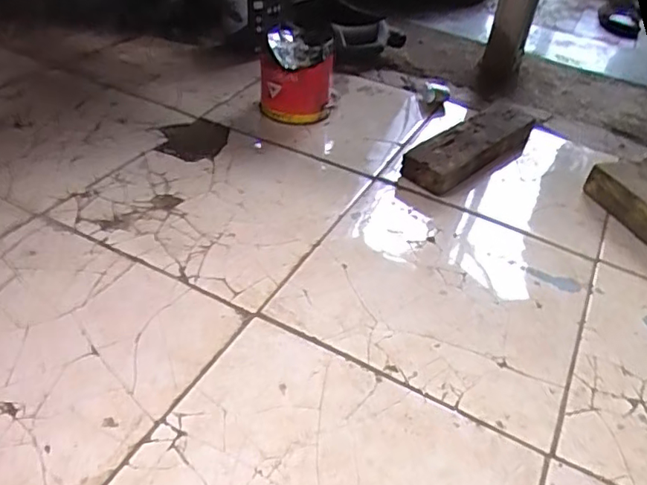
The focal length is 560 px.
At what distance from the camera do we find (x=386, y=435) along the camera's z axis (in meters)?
0.653

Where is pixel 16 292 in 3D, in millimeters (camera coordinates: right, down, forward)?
(-405, 66, 745)

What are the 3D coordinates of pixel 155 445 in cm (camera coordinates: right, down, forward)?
(-18.2, 22.1, 61.3)

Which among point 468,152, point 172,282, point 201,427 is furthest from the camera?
point 468,152

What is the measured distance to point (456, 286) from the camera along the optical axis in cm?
84.0

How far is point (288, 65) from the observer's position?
1058mm

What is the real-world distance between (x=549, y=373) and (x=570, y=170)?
1.632 feet

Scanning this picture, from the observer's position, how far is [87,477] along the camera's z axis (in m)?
0.576

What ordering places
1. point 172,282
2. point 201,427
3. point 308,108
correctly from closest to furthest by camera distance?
point 201,427 → point 172,282 → point 308,108

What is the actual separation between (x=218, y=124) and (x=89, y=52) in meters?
0.314

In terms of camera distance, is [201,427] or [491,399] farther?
[491,399]

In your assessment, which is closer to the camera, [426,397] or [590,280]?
[426,397]

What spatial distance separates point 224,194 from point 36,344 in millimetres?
396

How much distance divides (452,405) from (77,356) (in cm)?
46.2

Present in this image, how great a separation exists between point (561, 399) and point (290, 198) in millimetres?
512

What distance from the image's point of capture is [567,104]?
52.15 inches

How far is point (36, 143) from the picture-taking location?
952mm

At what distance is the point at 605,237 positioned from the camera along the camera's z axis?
95.4 centimetres

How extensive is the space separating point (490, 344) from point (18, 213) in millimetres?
721

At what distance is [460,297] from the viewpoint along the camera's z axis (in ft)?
2.696

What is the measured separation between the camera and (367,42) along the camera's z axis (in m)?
1.326

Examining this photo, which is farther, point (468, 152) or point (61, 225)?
point (468, 152)

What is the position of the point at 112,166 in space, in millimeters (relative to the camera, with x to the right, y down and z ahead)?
(-367, -132, 984)
